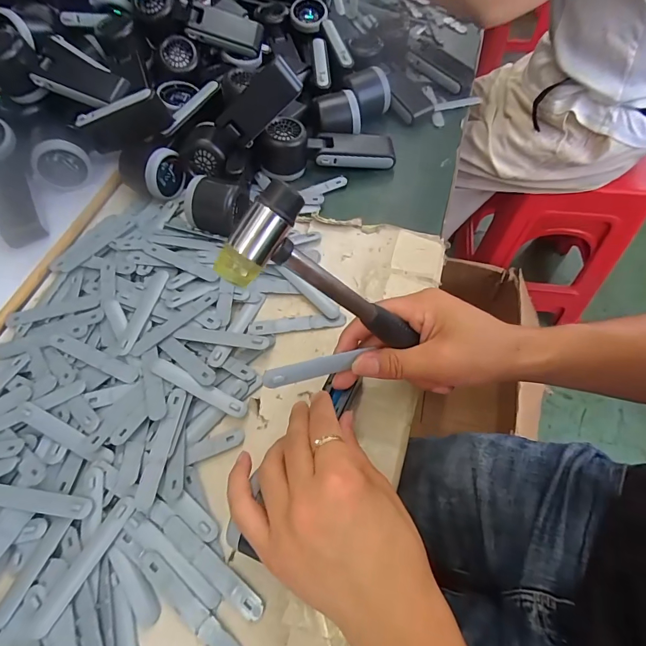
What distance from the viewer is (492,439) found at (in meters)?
0.485

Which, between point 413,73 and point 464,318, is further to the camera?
point 413,73

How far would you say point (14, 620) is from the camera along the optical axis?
26.3 centimetres

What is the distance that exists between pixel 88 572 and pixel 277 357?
21.5cm

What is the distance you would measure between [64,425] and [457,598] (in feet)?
1.507

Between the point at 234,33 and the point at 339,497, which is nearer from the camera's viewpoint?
the point at 339,497

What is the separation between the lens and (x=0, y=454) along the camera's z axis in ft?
1.006

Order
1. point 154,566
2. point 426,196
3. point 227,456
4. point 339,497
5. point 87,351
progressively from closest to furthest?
point 339,497 < point 154,566 < point 227,456 < point 87,351 < point 426,196

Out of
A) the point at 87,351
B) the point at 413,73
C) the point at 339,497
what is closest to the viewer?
the point at 339,497

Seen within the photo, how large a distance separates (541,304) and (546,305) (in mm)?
13

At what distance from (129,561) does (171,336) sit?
0.183 meters

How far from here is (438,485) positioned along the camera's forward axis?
1.564ft

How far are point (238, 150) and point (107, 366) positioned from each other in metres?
0.282

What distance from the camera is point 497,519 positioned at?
43.0 centimetres

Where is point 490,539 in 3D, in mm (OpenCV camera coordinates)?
(186, 241, 426)

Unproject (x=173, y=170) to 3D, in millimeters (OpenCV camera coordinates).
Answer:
(-179, -182, 458)

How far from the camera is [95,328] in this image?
370 mm

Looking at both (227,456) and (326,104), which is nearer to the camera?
(227,456)

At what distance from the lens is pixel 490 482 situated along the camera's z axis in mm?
451

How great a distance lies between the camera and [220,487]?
0.312 metres

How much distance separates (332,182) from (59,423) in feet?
1.243

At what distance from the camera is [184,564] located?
0.281m

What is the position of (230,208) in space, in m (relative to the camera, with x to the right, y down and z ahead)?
(-0.100, -0.124, 0.415)
